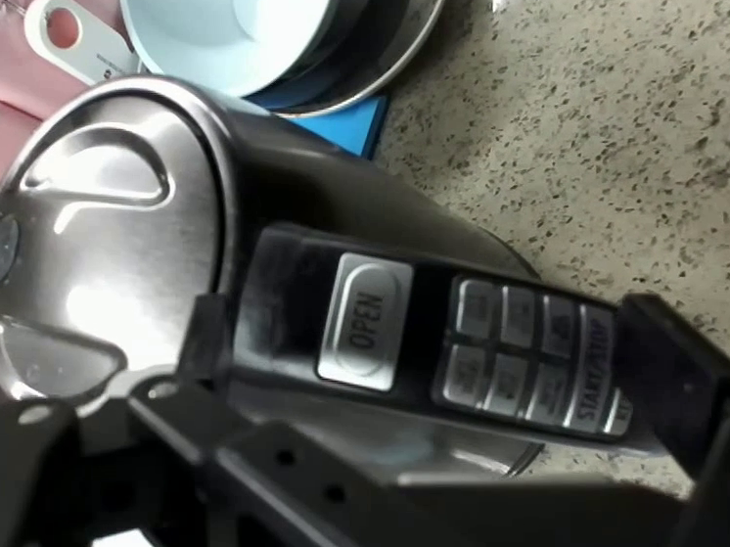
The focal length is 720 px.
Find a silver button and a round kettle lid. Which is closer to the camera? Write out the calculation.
Silver button: pixel (364, 325), depth ≈ 16.1 cm
Round kettle lid: pixel (95, 261), depth ≈ 19.4 cm
Compare the depths: 16.1 < 19.4
Closer: silver button
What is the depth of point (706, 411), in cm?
12.8
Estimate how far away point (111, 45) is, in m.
0.422
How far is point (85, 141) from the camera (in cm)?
20.8
